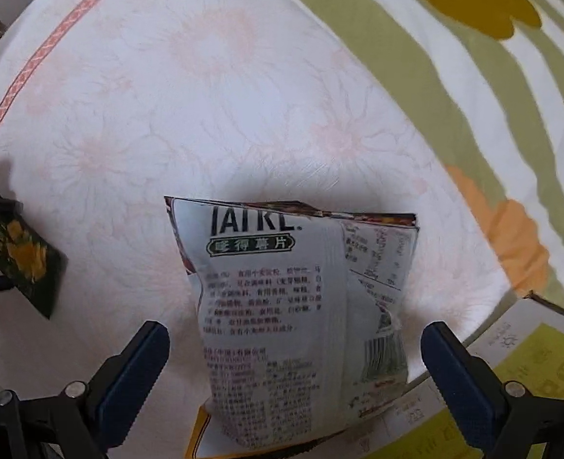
(1) What depth does the camera see the white crisp bag at 292,296 at? Use millimetres.
Solution: 98 mm or so.
(2) depth check: pixel 136,293 beyond pixel 295,346? (yes/no)
Solution: yes
(3) What's the z-distance of pixel 246,21 from the camera? Use millimetres.
Solution: That's 139 mm.
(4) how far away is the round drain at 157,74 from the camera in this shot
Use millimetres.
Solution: I'd need a view that shows the round drain, and this one doesn't.
